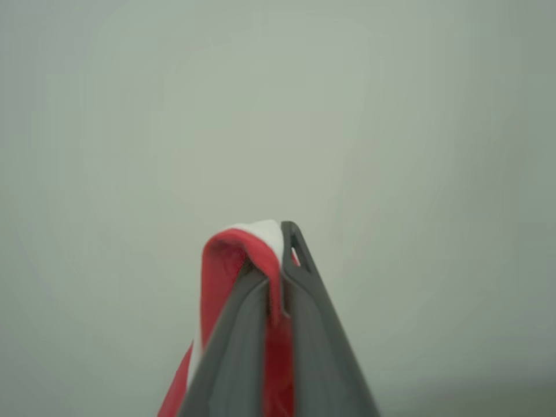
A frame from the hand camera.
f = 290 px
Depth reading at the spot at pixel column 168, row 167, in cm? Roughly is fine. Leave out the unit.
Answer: 47
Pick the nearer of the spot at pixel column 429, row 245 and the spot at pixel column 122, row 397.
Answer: spot at pixel column 429, row 245
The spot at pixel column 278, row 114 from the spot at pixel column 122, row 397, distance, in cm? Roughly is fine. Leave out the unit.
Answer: 60
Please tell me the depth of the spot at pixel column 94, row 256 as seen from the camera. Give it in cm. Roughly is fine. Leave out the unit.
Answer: 48
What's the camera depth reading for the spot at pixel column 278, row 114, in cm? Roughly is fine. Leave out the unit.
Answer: 47
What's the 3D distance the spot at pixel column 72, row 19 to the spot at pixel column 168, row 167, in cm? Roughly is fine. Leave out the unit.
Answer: 27
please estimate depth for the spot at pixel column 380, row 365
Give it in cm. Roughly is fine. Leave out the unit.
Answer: 48
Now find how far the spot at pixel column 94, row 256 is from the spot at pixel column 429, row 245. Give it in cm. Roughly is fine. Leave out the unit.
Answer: 55
